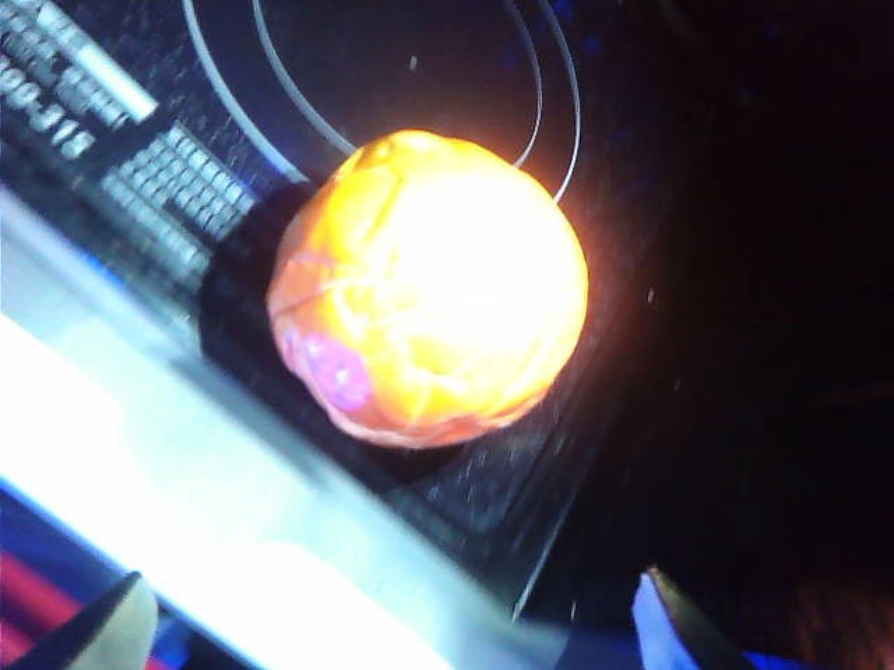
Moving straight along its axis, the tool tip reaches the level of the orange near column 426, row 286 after 5 cm.
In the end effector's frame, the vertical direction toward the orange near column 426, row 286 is up.
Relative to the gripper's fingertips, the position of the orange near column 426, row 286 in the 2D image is higher.
